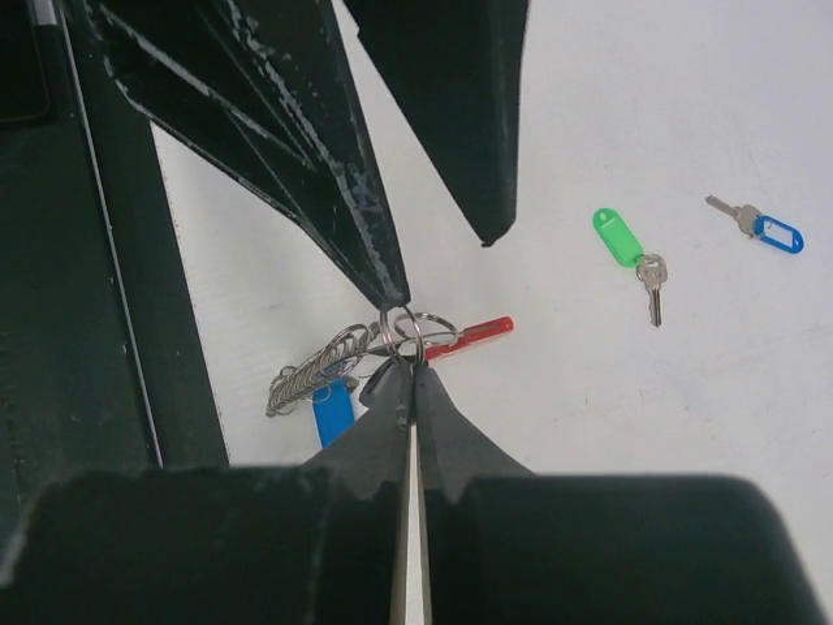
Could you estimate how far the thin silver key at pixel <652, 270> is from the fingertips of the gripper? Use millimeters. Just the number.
284

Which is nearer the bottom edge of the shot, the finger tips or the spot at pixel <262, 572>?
The spot at pixel <262, 572>.

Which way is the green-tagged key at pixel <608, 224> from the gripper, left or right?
right

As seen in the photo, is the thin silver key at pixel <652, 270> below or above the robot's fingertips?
Above.

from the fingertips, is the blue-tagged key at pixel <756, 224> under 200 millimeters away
No.

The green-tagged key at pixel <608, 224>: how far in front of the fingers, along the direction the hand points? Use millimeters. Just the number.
205

